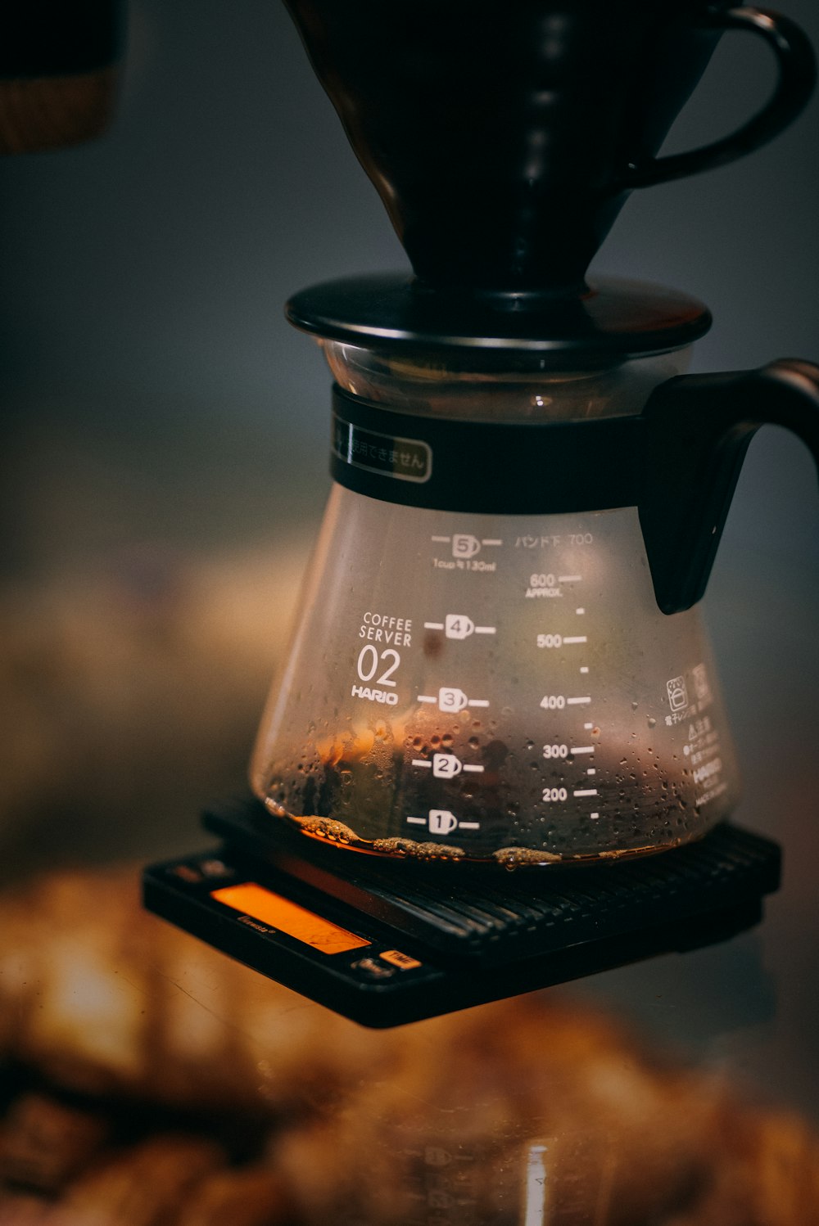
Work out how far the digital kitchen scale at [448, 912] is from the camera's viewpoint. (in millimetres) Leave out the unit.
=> 625
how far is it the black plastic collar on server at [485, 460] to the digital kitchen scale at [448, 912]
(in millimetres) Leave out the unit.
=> 120
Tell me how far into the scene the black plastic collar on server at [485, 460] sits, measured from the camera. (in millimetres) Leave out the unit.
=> 622
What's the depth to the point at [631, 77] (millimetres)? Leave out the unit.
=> 597
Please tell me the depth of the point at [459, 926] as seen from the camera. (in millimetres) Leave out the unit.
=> 618
